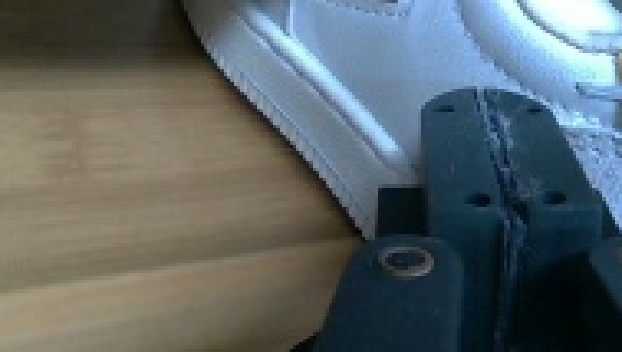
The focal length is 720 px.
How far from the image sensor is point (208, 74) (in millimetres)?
169

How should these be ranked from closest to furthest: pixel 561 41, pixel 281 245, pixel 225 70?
1. pixel 561 41
2. pixel 281 245
3. pixel 225 70

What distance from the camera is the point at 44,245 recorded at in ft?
0.417

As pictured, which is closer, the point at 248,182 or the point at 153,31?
the point at 248,182

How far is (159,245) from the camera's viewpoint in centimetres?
13.3

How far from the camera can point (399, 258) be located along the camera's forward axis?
7.2 centimetres

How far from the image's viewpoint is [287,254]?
0.447ft

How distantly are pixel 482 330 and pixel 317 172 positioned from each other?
0.079 m

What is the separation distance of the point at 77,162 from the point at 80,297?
31 millimetres

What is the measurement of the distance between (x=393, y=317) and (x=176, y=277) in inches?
2.72

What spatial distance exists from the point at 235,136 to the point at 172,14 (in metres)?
0.042

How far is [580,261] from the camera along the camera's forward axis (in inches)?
2.89

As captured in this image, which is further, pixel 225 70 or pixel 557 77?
pixel 225 70

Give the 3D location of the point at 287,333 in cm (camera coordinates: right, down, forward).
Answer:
(-0.3, 2.6, 12.5)

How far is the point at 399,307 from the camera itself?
65mm

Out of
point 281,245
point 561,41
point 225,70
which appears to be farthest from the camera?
point 225,70

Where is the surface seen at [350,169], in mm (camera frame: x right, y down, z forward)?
(8, -1, 138)

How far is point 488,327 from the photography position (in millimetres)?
79

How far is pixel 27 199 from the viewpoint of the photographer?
0.132 m

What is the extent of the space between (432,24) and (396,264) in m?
0.070

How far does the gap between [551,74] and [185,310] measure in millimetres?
72

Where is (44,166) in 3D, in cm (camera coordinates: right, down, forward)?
(-4.7, -0.2, 13.8)

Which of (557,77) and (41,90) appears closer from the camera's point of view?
(557,77)
